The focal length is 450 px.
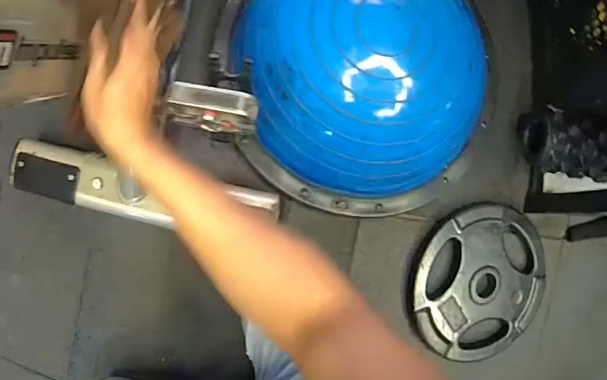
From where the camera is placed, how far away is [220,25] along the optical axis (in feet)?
2.62

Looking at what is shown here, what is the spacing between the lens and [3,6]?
240mm

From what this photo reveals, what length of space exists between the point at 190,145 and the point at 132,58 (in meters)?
0.47

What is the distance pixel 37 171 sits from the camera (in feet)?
2.34

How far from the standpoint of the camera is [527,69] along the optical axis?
0.92 m

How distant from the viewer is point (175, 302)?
810 mm

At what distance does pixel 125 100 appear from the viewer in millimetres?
375

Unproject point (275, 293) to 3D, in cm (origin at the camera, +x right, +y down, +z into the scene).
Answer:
(-2.1, 8.6, 36.6)

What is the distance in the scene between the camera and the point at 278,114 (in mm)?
710

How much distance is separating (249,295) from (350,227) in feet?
1.61

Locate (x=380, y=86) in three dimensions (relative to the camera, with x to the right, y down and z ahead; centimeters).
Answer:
(12.5, -15.8, 68.9)

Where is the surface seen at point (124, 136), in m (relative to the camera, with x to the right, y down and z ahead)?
(-0.162, -0.047, 0.380)

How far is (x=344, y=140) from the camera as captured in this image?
72.3 cm

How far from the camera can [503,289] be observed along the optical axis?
2.756 ft
